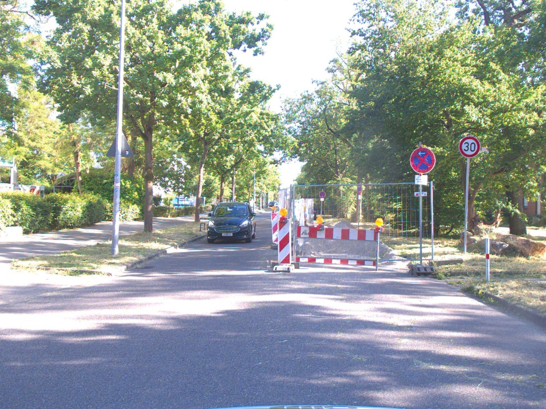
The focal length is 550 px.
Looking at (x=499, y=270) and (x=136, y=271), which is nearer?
(x=499, y=270)

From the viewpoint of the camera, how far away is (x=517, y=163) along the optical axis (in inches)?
853

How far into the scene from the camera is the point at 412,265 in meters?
13.1

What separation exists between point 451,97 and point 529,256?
21.9ft

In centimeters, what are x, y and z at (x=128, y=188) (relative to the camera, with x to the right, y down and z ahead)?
(-984, -102, 3765)

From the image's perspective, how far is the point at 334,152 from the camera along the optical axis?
53.8m

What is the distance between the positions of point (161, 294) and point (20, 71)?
19210 mm

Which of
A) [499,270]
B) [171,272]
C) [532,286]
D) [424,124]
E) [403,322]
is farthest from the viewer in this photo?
[424,124]

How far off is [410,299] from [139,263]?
802 cm

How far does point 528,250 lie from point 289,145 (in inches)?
1338

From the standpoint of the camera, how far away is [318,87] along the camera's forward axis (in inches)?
1679

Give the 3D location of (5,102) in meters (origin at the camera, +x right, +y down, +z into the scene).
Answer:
(-12.59, -4.58, 26.21)

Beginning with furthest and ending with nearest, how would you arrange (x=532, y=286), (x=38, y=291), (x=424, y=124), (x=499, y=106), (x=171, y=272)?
(x=424, y=124)
(x=499, y=106)
(x=171, y=272)
(x=38, y=291)
(x=532, y=286)

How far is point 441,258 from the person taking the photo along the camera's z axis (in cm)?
1364

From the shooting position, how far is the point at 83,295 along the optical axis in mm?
9974

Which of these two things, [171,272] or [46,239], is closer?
[171,272]

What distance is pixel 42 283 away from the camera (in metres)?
11.3

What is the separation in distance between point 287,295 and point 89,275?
17.8 feet

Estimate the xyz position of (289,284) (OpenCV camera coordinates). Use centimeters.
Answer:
(32, 148, 1070)

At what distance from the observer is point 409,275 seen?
12531 millimetres

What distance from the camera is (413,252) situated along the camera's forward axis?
1665cm

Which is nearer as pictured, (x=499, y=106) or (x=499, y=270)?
(x=499, y=270)

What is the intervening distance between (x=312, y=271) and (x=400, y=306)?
458cm
